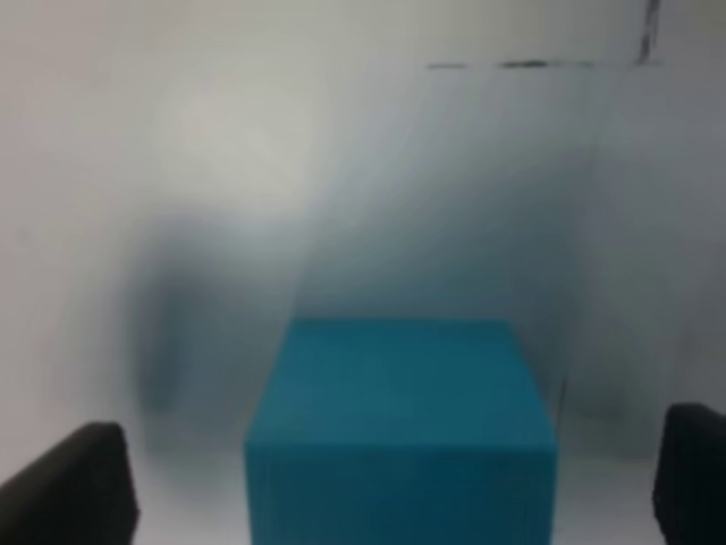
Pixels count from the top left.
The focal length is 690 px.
If I'm looking through this camera, how far away is the surface at [133, 488]? Use centimeters. Answer in JSON.
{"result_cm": 12.1}
If I'm looking through this camera, how far away is the surface at [92, 27]? Use centimeters. Answer in JSON.
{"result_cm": 11.3}
If I'm looking through this camera, how far away is the surface at [530, 21]? Use centimeters. Answer in JSON.
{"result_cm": 10.9}
If I'm looking through this camera, how far away is the surface at [407, 47]? Use centimeters. Answer in JSON.
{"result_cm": 11.1}
